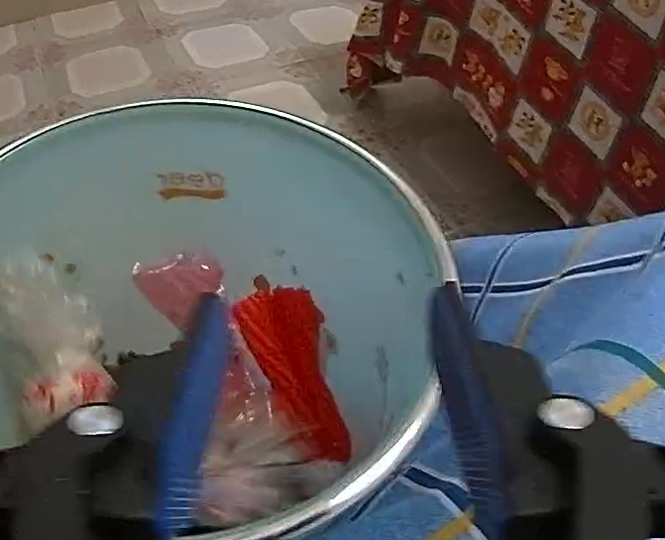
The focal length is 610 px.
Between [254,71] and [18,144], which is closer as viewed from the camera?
[18,144]

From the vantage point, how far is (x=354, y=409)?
1.116 feet

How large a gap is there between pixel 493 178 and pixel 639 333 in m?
0.995

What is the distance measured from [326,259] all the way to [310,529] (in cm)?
17.8

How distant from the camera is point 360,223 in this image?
0.287 metres

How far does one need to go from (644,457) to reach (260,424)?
285 mm

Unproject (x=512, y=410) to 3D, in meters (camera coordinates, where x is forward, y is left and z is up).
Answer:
(0.084, -0.026, -0.021)

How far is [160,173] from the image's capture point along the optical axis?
312 millimetres

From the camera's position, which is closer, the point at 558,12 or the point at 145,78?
the point at 558,12

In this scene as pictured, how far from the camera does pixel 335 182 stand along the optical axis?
28.8 centimetres

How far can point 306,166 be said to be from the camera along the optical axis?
0.964 feet

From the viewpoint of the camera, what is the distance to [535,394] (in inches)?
3.45

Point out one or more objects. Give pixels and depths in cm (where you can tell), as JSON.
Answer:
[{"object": "pink bag", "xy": [182, 279], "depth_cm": 34.5}, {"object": "light-blue round basin", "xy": [133, 146], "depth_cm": 29.5}, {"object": "clear plastic bag", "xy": [34, 324]}]

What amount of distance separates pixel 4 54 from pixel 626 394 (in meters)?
1.574

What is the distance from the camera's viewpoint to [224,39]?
1.432m

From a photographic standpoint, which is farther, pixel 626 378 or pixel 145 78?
pixel 145 78

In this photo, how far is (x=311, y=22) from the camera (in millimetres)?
1515

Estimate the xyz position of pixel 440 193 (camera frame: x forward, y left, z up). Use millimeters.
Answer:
(1133, -203, 140)
